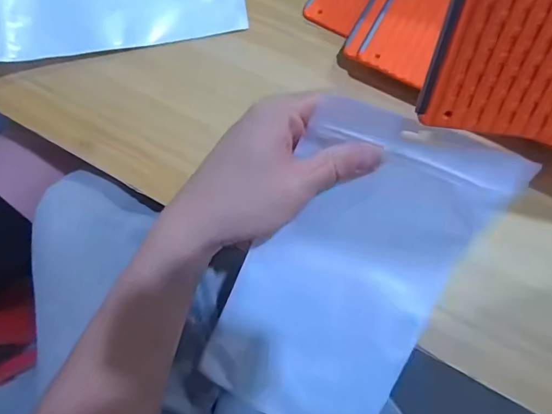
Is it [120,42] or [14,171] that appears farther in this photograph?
[14,171]

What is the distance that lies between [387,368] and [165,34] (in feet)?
1.033

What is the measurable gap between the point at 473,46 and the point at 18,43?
34.7cm

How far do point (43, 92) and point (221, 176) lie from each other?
207 millimetres

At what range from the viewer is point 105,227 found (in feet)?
1.245

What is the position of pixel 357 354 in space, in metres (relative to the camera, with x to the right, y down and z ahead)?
(0.054, 0.100, 0.299)

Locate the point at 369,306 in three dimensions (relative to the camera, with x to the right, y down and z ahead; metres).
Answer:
(0.063, 0.068, 0.300)

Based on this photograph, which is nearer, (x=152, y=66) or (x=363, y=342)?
(x=363, y=342)

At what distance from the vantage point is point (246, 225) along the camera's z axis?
9.51 inches

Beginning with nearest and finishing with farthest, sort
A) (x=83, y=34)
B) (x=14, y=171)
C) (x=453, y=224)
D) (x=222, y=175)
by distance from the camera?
(x=222, y=175), (x=453, y=224), (x=83, y=34), (x=14, y=171)

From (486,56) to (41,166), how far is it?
17.46 inches

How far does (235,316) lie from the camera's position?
0.307 meters

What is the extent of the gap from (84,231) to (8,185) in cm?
13.6

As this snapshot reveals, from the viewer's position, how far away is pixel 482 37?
0.193m

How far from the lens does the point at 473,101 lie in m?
0.218

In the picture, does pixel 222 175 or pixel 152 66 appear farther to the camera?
pixel 152 66

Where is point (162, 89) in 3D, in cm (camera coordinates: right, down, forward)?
(-10.0, -10.3, 34.3)

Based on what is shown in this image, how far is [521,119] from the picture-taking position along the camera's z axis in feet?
0.722

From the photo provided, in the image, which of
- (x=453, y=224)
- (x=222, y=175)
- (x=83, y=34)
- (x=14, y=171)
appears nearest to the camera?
(x=222, y=175)

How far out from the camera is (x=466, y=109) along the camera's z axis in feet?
0.730

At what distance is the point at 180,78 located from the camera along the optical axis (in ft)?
1.129

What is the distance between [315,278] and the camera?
30.4 centimetres

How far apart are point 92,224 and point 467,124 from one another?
1.033 ft
